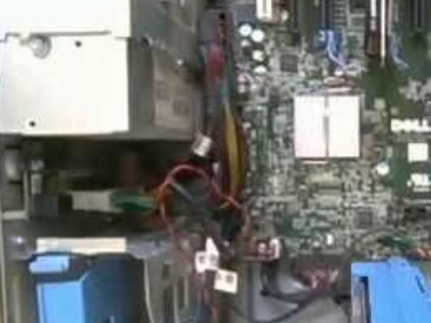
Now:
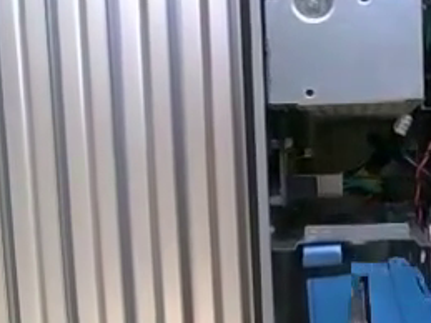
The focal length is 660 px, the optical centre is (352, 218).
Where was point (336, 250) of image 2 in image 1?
[64, 260]
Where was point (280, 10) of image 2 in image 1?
[6, 53]
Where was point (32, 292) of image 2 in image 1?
out of view
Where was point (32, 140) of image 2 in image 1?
out of view
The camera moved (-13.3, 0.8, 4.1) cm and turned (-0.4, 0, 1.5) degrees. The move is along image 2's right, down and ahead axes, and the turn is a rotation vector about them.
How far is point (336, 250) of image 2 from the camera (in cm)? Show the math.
Same point in image 1: (64, 260)
Lens distortion: small
Without the rotation = (64, 260) rotated by (0.4, 0, -1.5) degrees = (65, 263)
Shift in x = 65 - 336 = -271 px
Pixels from centre = 65 - 352 = -287 px
Depth = (focal length * move right - pixels from centre * move ahead) / shift = (660 * (-13.3) - (-287) * 4.1) / (-271) = (-8778 - (-1176.7)) / (-271) = -7601.3 / (-271) = 28.0 cm
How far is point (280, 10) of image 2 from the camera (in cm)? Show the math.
Same point in image 1: (6, 53)
Lens distortion: small
Without the rotation = (6, 53) rotated by (0.4, 0, -1.5) degrees = (1, 57)
Shift in x = 1 - 280 = -279 px
Pixels from centre = 1 - 352 = -351 px
Depth = (focal length * move right - pixels from centre * move ahead) / shift = (660 * (-13.3) - (-351) * 4.1) / (-279) = (-8778 - (-1439.1)) / (-279) = -7338.9 / (-279) = 26.3 cm
